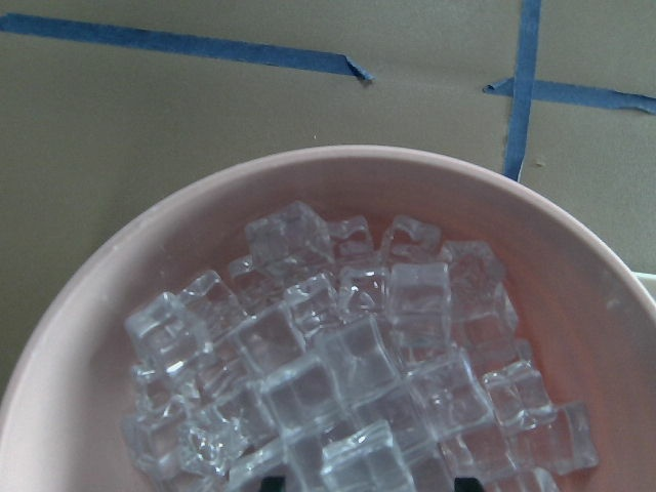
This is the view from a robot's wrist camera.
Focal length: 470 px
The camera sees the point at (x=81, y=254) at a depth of 23 cm.
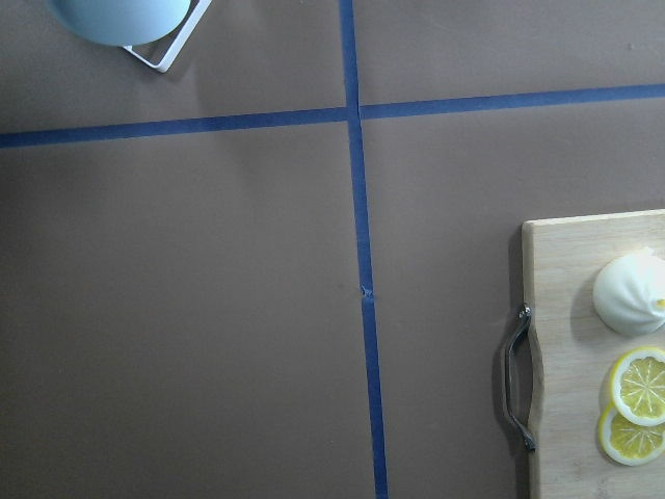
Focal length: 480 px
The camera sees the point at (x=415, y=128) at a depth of 35 cm.
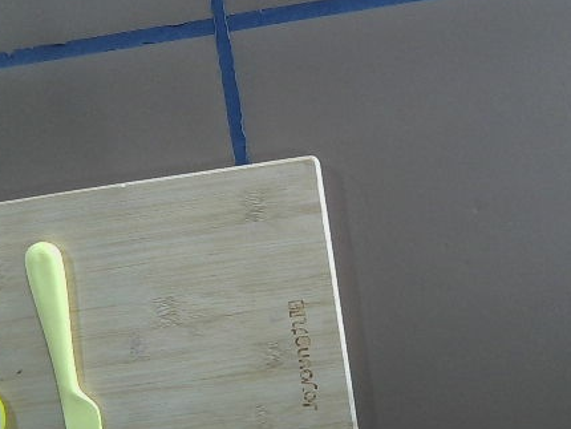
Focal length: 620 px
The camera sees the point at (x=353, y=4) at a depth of 38 cm.
